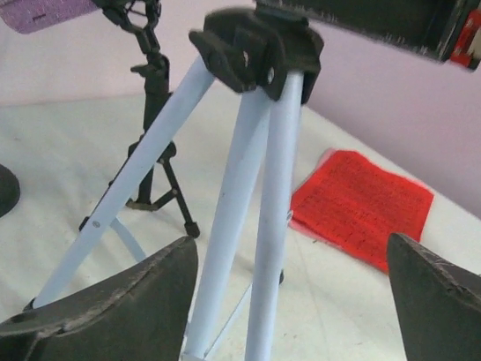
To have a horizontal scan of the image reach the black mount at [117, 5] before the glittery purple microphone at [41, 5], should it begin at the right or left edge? Right.
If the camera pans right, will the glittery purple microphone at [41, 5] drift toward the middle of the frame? No.
